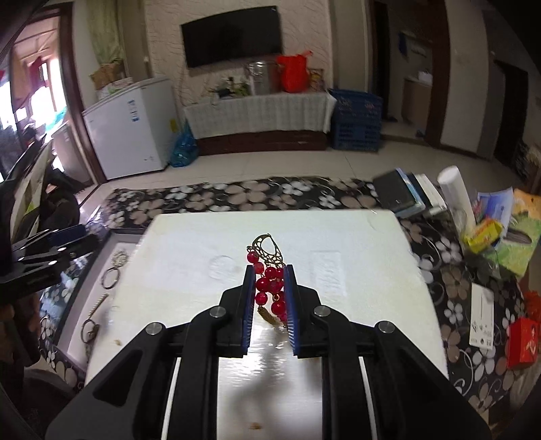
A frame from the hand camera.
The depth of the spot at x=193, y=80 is five feet.
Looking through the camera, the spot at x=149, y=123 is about four feet away.
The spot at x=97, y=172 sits five feet from the camera.
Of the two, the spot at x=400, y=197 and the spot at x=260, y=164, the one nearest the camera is the spot at x=400, y=197.
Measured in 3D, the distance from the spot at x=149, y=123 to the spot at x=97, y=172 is three feet.
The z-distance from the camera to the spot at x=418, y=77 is six feet.
